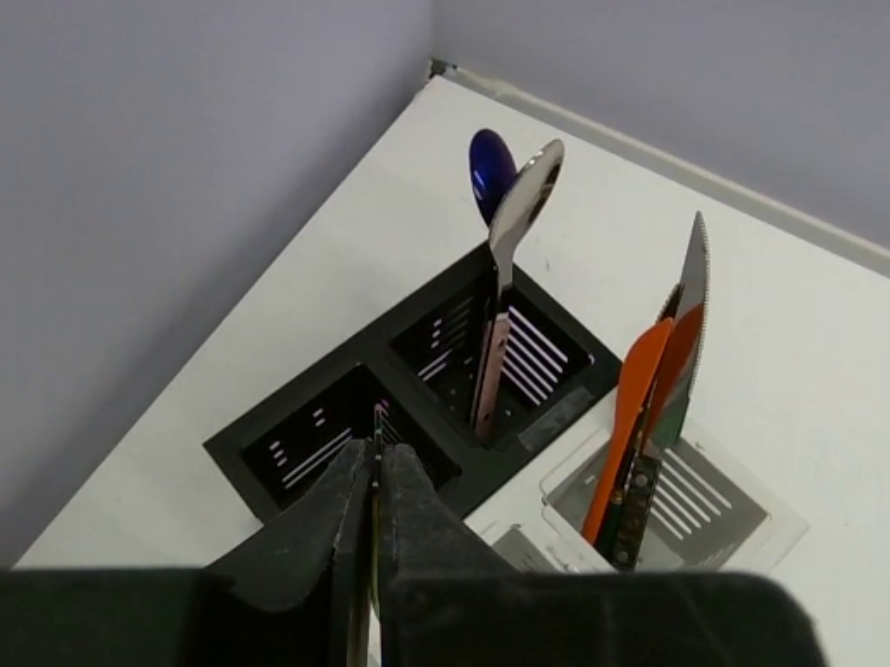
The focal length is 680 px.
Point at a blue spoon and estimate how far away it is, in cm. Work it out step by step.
Position in the image: (488, 169)
Endpoints: (489, 129), (496, 211)
Size in pixels = √((496 − 489)² + (211 − 129)²) = 82 px
Real size ≈ 4.3 cm
Depth = focal length × real size ÷ size in pixels = 680 × 4.3 ÷ 82 = 35.7 cm
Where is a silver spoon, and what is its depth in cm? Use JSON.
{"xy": [526, 200], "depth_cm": 33.3}
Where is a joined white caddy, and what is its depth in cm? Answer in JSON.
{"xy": [721, 507], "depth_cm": 33.2}
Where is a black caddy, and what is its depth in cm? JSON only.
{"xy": [313, 454], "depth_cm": 37.0}
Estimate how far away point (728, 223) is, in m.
0.55
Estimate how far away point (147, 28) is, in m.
0.35
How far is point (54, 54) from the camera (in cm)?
30.7
